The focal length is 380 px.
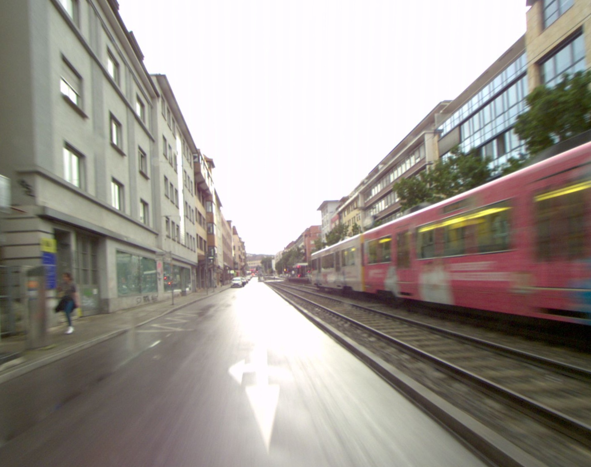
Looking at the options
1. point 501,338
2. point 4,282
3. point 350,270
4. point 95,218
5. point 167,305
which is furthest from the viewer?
point 350,270

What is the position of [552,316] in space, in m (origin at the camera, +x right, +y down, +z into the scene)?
(4.59, 1.55, 7.37)

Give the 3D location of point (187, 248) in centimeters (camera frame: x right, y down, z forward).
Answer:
(-945, 137, 3200)

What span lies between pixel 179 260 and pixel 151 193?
768 centimetres

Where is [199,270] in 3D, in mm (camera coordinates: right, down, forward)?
(-12263, 4686, 46593)

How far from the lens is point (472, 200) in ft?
32.7

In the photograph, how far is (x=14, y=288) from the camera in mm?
9942

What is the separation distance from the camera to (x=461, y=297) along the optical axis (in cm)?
1041

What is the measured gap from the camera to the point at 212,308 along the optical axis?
1933 cm

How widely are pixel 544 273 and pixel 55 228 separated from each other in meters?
12.6

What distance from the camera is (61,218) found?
1127 centimetres

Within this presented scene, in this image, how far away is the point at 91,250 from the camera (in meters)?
14.3

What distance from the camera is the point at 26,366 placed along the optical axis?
21.0 ft

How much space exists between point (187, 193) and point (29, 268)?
24212mm

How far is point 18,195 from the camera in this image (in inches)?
410

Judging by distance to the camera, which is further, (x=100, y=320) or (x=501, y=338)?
(x=100, y=320)

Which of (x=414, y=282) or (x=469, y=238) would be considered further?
(x=469, y=238)

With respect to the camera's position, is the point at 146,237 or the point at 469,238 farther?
the point at 146,237

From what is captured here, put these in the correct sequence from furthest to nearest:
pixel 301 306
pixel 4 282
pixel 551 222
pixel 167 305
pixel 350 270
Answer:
pixel 350 270 > pixel 167 305 > pixel 301 306 > pixel 4 282 > pixel 551 222

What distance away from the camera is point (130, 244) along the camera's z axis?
17.4 meters

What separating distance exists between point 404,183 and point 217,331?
3369 cm

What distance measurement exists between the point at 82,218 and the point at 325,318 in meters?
9.43

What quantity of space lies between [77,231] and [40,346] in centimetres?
639
